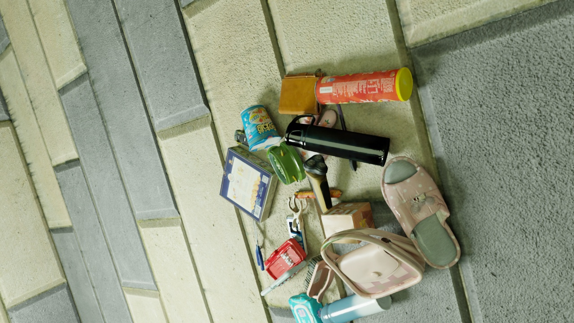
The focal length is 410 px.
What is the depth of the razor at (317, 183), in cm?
105.2
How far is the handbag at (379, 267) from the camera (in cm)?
96.5
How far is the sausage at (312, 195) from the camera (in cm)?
112.6
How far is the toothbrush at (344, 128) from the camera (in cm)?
102.9
